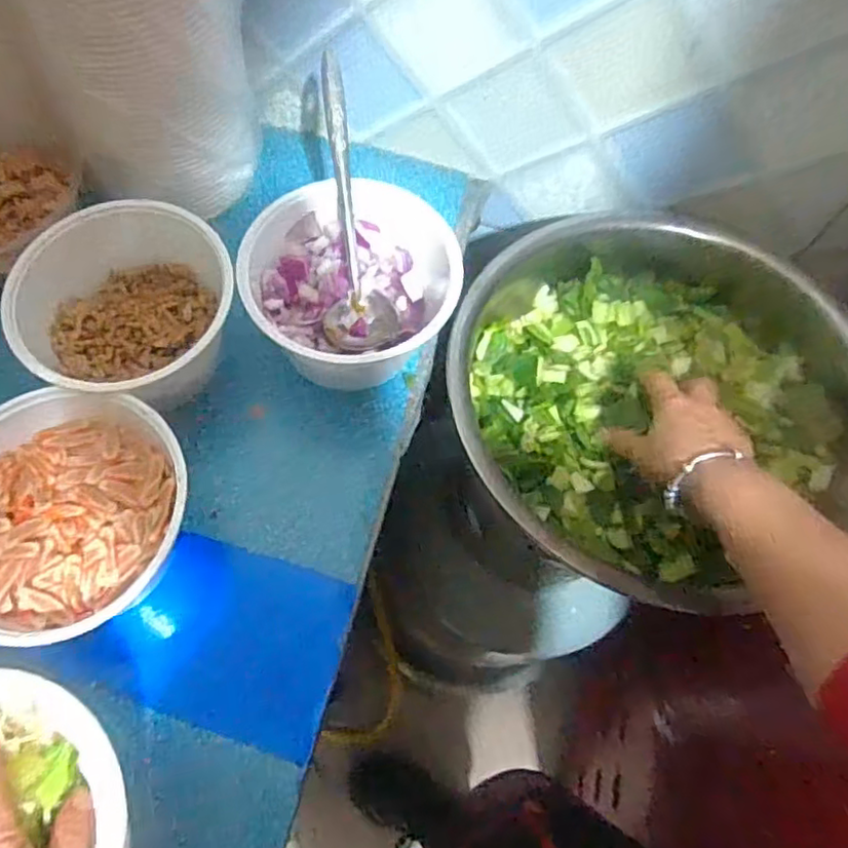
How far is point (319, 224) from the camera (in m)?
0.50
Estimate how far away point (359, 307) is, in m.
0.53
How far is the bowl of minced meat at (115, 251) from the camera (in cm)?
53.6
